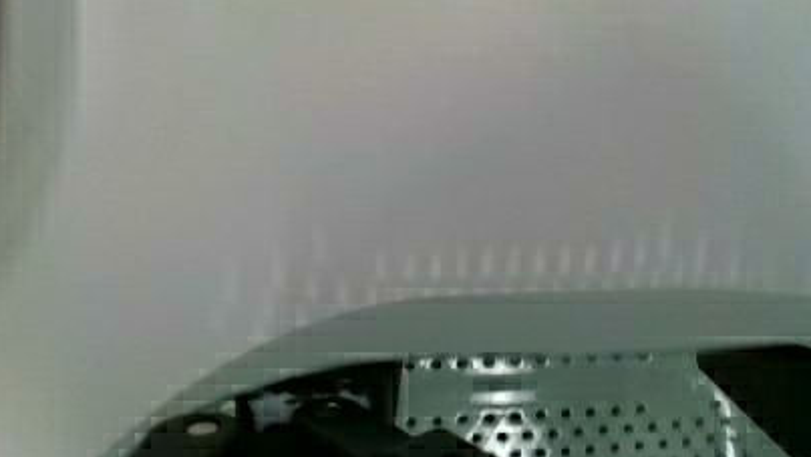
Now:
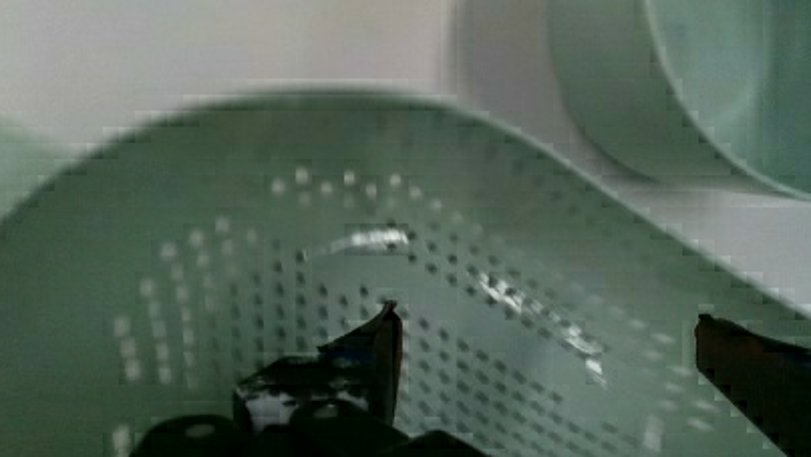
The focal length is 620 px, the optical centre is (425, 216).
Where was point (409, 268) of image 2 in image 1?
out of view
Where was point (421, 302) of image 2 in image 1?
out of view
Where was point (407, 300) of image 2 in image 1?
out of view
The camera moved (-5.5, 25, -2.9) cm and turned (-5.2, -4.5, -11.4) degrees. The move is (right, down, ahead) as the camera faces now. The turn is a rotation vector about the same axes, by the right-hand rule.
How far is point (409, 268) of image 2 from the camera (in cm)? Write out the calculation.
In image 1: out of view, so can't triangulate
Depth by eye ~ 22.5 cm
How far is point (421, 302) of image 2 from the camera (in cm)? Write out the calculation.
In image 1: out of view, so can't triangulate
Depth by eye ~ 22.5 cm
